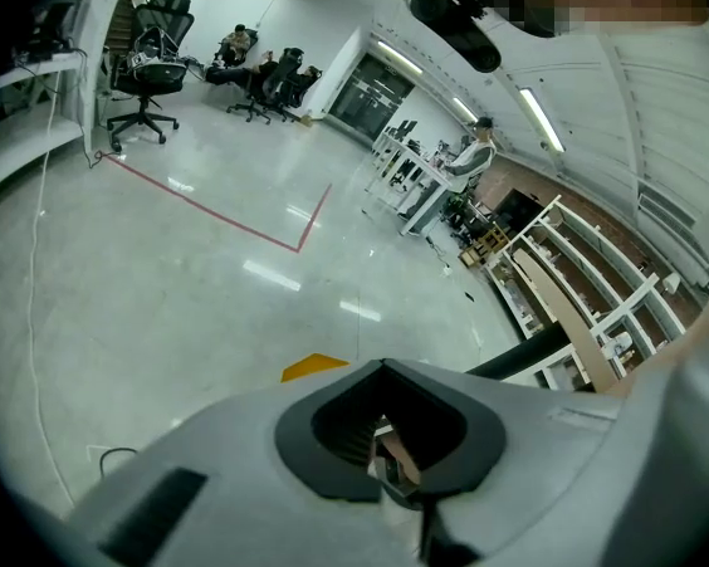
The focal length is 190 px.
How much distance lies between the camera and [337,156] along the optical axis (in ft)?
9.190

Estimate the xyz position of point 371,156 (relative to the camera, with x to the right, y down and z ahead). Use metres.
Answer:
(0.403, -3.513, 4.567)

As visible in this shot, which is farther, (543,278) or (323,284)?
(323,284)

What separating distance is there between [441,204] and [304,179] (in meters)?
1.495

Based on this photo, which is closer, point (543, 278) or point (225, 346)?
point (543, 278)

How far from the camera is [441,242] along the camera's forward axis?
9.146 feet

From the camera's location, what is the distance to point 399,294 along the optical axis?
4.229 ft

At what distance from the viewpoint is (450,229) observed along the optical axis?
3873 mm

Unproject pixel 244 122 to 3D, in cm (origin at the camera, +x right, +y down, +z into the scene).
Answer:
(-149.5, -202.1, 181.0)

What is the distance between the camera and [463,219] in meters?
3.810

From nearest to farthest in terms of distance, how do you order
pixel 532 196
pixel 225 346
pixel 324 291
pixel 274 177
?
1. pixel 225 346
2. pixel 324 291
3. pixel 274 177
4. pixel 532 196

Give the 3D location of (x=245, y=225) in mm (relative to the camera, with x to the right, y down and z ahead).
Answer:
(-597, -302, 944)

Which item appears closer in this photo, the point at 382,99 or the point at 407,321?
the point at 407,321

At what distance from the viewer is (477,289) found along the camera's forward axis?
2.322 metres

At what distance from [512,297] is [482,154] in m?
2.322

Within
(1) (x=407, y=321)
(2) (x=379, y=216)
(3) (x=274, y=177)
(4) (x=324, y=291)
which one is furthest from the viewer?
(2) (x=379, y=216)

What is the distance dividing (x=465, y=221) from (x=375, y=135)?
3838 mm

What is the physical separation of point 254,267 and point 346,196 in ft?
4.534

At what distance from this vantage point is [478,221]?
3.533m

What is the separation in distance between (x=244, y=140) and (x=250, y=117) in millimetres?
848

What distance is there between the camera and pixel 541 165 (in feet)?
8.653

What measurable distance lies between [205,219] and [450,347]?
1.675 meters

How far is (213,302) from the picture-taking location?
64.6 cm
